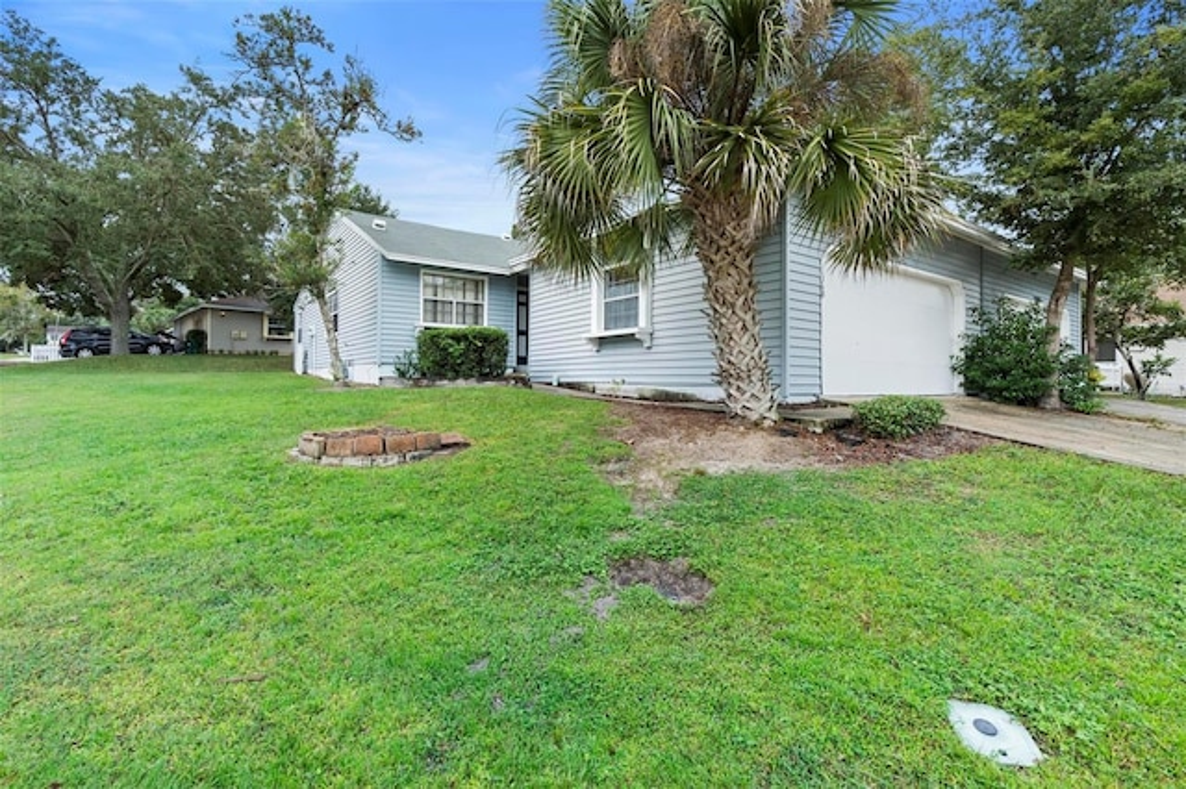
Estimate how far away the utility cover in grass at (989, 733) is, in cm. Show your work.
Endpoints: (946, 710), (1043, 758)
True span ≈ 41.1 cm
Apparent span = √((1043 − 946)² + (758 − 710)²) = 108 px
Focal length ≈ 540 px
Depth = focal length × true span ÷ apparent span = 540 × 41.1 ÷ 108 = 205.5 cm
